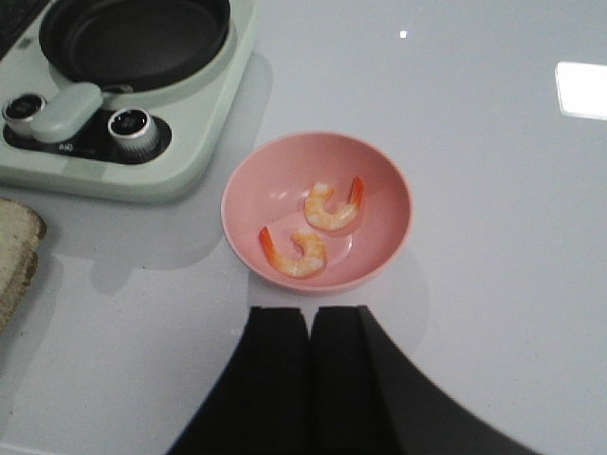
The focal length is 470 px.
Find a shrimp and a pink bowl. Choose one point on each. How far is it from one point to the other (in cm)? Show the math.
Shrimp: at (313, 261), depth ≈ 35.3 cm
Pink bowl: at (268, 187), depth ≈ 36.8 cm
Difference across the image ≈ 6.7 cm
Depth difference = 36.8 - 35.3 = 1.5 cm
Total distance = sqrt(difference across the image^2 + depth difference^2) = sqrt(6.7^2 + 1.5^2) = 6.9 cm
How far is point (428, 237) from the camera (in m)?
0.375
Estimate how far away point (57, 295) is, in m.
0.361
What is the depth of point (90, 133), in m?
0.365
